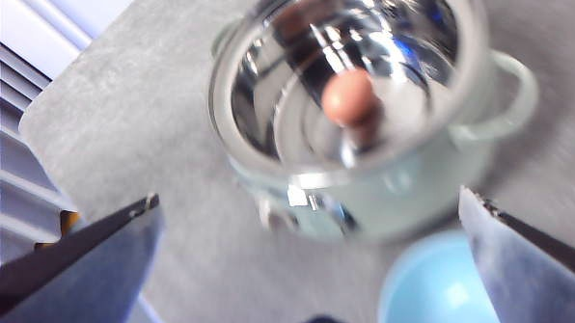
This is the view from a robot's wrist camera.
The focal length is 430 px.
What is the up/down distance the TCP must travel in the tool frame to align with the bowl at 436,309? Answer in m.
Answer:
down by 0.183
In this image, how far are the gripper's fingertips from the brown egg? Answer in m. Number only.
Answer:
0.264
How far must I push the gripper forward so the fingertips line up with the bowl at 436,309? Answer in m. Number only.
Answer:
0.146
Would you need to slide right to line up with the bowl at 436,309? Reply YES or NO.
Answer:
YES
